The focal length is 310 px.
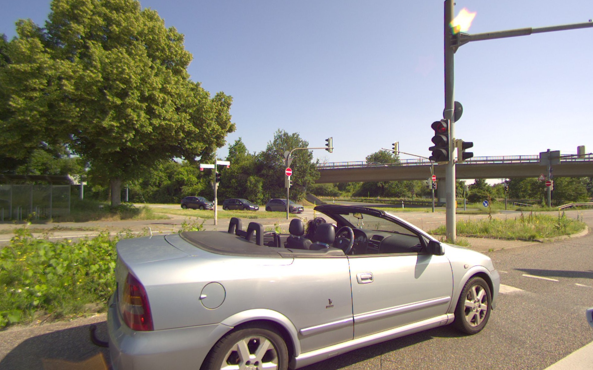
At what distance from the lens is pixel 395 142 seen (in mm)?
29895

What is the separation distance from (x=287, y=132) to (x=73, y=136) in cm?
3390

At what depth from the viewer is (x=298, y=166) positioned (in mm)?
48106

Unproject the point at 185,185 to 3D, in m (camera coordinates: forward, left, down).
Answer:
(52.39, 18.58, 0.12)

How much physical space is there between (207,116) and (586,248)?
1906 cm

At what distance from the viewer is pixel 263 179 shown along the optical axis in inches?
1976

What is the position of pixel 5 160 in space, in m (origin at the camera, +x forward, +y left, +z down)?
(23.40, 21.70, -1.78)

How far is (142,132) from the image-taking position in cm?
1773

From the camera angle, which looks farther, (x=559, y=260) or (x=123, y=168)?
(x=123, y=168)

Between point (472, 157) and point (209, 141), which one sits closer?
point (209, 141)

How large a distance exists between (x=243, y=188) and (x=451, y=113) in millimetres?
43144

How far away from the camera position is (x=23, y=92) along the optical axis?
55.2ft

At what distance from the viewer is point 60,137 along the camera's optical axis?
56.9 ft

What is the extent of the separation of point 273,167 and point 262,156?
3448mm

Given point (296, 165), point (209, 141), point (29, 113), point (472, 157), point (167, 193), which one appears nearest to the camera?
point (29, 113)

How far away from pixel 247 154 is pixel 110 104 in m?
36.1

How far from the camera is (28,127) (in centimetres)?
1808

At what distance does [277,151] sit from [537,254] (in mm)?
45392

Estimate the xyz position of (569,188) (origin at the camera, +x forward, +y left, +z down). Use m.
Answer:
(65.82, -57.54, 0.63)

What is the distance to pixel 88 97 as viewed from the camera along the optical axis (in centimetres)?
1721

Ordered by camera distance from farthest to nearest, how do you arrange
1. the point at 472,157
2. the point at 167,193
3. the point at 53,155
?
the point at 167,193 → the point at 472,157 → the point at 53,155

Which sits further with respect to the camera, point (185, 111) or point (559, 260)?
point (185, 111)

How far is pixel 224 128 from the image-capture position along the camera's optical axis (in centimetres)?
2103
